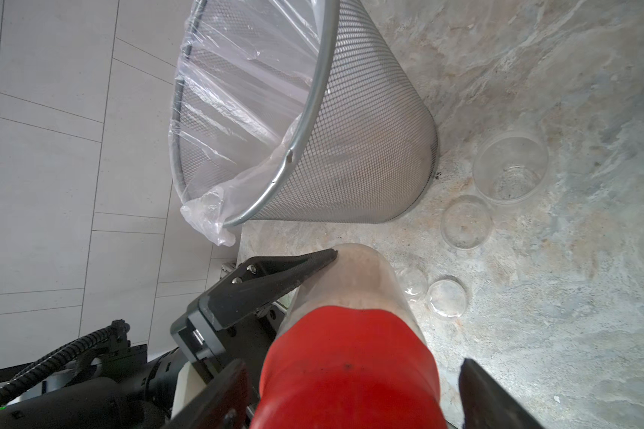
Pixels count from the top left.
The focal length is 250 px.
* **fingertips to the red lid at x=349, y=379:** 2.4 cm
